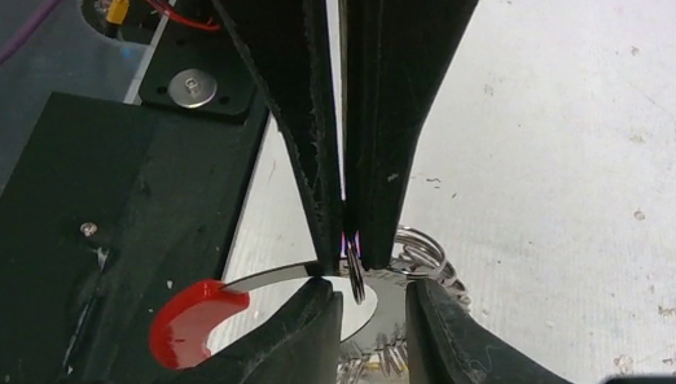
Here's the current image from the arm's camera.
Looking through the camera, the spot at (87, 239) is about 12.8 in away.
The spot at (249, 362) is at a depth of 3.5 in.
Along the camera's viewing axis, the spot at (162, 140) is 14.1 in out.
